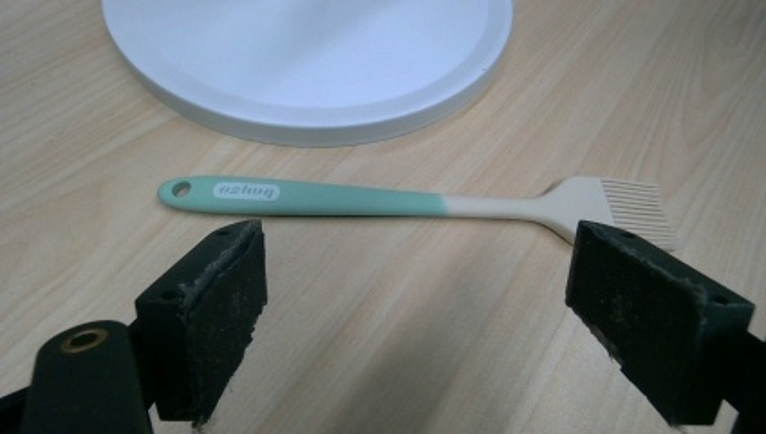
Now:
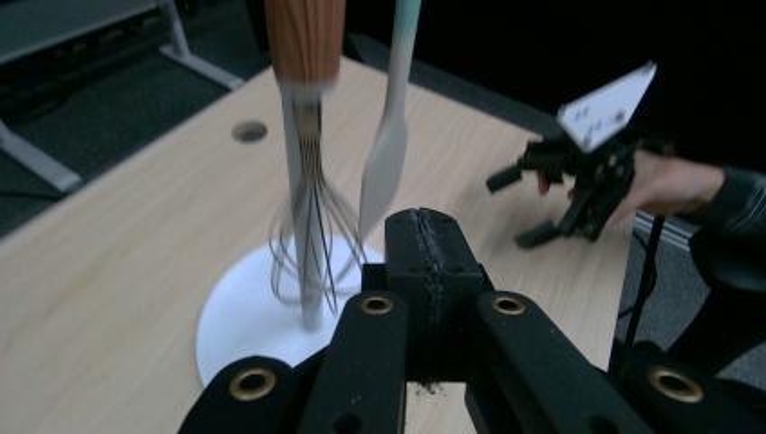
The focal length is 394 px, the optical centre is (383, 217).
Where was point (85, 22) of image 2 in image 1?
out of view
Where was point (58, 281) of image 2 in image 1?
out of view
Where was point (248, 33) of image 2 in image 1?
out of view
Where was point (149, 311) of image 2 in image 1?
out of view
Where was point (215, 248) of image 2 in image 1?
out of view
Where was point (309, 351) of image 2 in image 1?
[308, 11]
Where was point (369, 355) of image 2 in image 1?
on the gripper
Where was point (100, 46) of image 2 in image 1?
out of view
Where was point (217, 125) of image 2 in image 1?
out of view
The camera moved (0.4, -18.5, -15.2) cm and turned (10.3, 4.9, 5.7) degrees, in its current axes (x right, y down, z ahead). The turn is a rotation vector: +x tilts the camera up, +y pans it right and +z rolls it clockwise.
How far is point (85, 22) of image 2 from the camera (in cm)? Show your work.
Match in image 1: out of view, so can't triangulate
Estimated depth ~ 144.9 cm
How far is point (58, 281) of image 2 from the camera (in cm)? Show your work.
Match in image 1: out of view, so can't triangulate
Estimated depth ~ 38.8 cm
